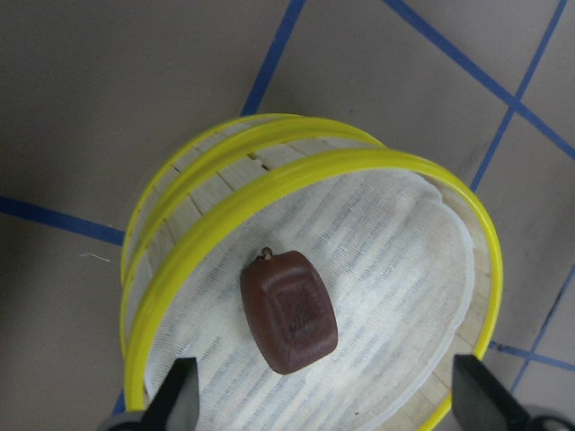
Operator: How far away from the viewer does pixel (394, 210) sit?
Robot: The depth of pixel (394, 210) is 24.8 centimetres.
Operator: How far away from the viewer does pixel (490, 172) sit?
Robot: The depth of pixel (490, 172) is 41.5 centimetres.
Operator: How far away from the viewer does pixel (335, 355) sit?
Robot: The depth of pixel (335, 355) is 27.4 centimetres.
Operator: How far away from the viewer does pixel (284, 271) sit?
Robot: The depth of pixel (284, 271) is 20.8 centimetres.
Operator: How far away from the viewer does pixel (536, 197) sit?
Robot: The depth of pixel (536, 197) is 45.8 centimetres.
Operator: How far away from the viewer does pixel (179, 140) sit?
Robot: The depth of pixel (179, 140) is 27.9 centimetres.
